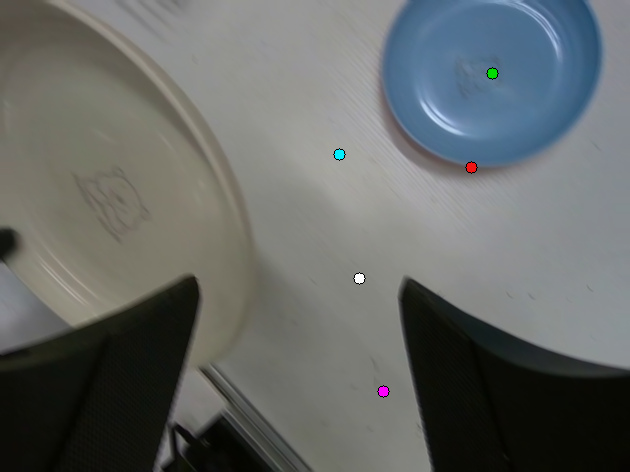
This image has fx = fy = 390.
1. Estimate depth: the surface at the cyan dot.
approximately 42.4cm
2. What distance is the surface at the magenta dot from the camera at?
approximately 43.0cm
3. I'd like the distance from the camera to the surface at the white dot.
approximately 42.8cm
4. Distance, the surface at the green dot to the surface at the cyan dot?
approximately 17.2cm
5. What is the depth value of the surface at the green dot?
approximately 38.5cm
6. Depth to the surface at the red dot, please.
approximately 40.2cm
